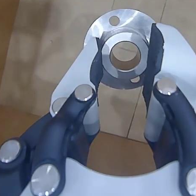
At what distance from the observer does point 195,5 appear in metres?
0.22

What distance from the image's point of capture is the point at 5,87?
0.28 m

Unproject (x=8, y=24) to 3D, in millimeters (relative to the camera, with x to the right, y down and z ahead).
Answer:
(-109, -86, 245)

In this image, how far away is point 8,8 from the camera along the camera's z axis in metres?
0.23

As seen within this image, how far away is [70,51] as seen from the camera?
0.26m

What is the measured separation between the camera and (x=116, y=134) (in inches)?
10.93

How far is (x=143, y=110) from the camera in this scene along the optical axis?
10.40 inches

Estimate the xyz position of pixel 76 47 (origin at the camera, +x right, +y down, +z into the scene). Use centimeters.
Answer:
(-2.9, -6.2, 25.6)

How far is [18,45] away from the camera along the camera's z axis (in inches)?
10.26

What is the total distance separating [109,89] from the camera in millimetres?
265

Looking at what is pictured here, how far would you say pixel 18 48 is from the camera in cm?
26.2
